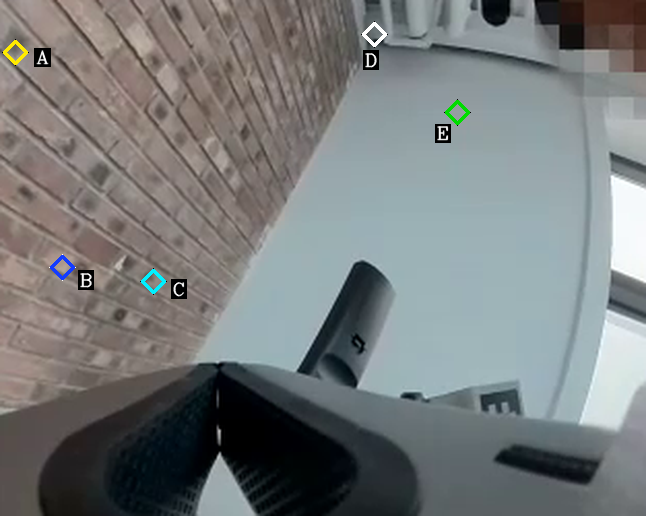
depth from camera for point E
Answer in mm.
1254 mm

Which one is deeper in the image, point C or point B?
Point C

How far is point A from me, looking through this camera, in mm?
225 mm

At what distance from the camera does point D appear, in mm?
1403 mm

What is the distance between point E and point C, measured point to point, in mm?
1313 mm

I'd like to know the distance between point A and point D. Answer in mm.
1612 mm

